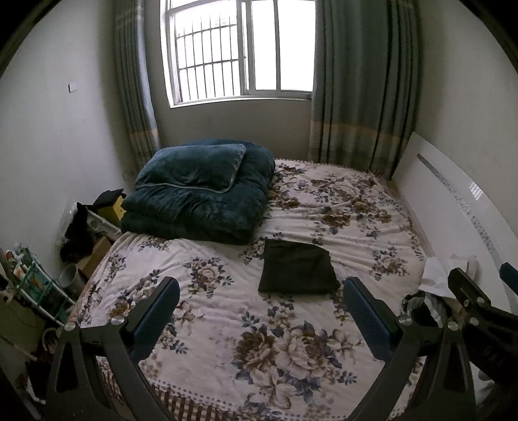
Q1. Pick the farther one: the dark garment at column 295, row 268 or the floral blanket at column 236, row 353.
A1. the dark garment

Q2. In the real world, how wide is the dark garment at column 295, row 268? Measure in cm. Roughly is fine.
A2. 32 centimeters

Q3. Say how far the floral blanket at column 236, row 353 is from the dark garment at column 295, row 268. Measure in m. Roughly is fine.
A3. 0.44 meters

